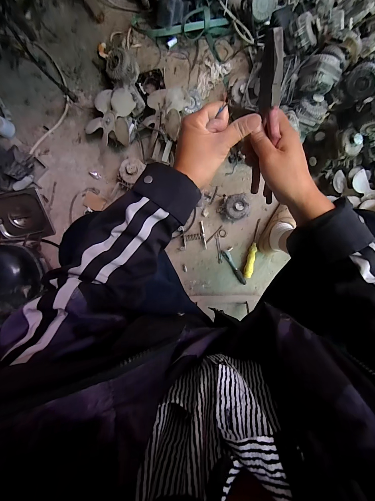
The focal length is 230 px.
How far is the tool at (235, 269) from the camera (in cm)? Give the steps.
Opposite edges: (224, 250), (243, 285)
Physical size parallel to the image plane: about 14.3 cm
Apparent size = sqrt((243 - 224)^2 + (285 - 250)^2) = 40 px
Depth = focal length * physical size / apparent size = 230 * 14.3 / 40 = 82.2 cm
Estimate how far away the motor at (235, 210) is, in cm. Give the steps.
Opposite edges: (218, 209), (249, 208)
Physical size parallel to the image plane: about 10.6 cm
Apparent size = sqrt((249 - 218)^2 + (209 - 208)^2) = 31 px
Depth = focal length * physical size / apparent size = 230 * 10.6 / 31 = 78.6 cm
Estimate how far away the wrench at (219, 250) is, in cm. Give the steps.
Opposite edges: (216, 233), (220, 263)
Physical size parallel to the image plane: about 10.5 cm
Apparent size = sqrt((220 - 216)^2 + (263 - 233)^2) = 30 px
Depth = focal length * physical size / apparent size = 230 * 10.5 / 30 = 80.5 cm
